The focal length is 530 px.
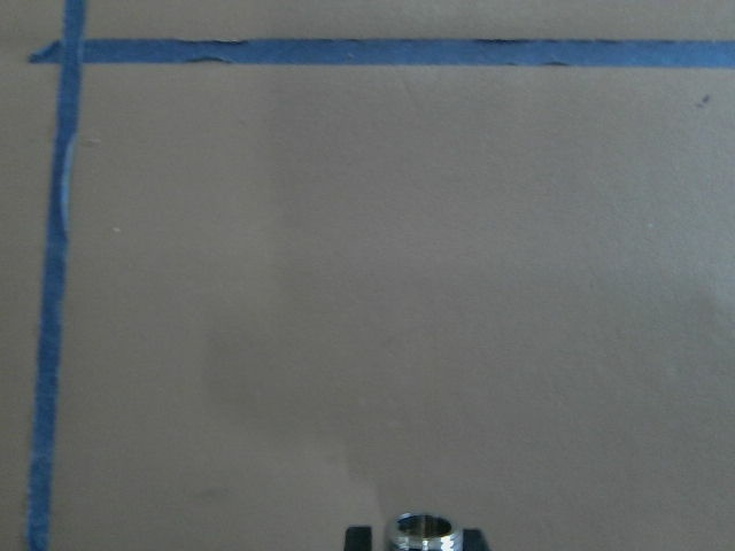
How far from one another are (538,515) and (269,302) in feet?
0.428

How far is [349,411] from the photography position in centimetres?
20.7

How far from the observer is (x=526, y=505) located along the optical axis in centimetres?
19.8

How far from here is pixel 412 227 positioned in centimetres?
20.9

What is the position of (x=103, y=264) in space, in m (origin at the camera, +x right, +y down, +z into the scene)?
(-0.111, -0.004, 0.222)

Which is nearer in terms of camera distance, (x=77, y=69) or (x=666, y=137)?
(x=666, y=137)

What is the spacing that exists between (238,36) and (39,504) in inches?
8.35

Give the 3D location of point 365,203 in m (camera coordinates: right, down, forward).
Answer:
(-0.001, -0.028, 0.211)

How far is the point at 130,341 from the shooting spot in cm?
21.9

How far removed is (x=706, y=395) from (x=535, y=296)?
70 millimetres

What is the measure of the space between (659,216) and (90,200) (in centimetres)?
22.9

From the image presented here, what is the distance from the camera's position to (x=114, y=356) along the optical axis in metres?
0.220

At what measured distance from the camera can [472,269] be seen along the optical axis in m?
0.205

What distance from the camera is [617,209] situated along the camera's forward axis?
0.201m

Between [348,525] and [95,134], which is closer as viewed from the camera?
[348,525]

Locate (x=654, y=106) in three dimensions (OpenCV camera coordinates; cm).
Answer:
(10.8, -6.4, 20.1)

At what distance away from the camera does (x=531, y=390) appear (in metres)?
0.200

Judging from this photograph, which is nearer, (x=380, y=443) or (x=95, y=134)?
(x=380, y=443)

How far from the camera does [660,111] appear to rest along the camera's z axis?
201mm

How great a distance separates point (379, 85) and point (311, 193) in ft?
0.168

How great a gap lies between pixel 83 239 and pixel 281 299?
9.0cm
